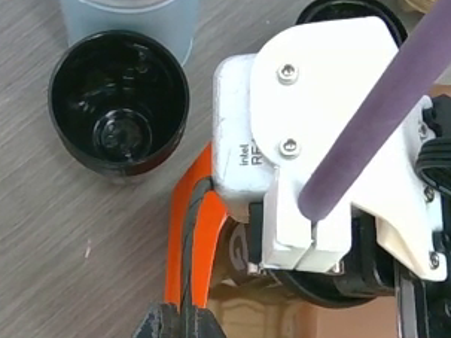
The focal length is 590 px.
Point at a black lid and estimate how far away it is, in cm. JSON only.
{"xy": [119, 101], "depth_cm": 44.4}
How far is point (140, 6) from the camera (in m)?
0.357
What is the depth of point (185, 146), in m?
0.495
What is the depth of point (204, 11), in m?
0.510
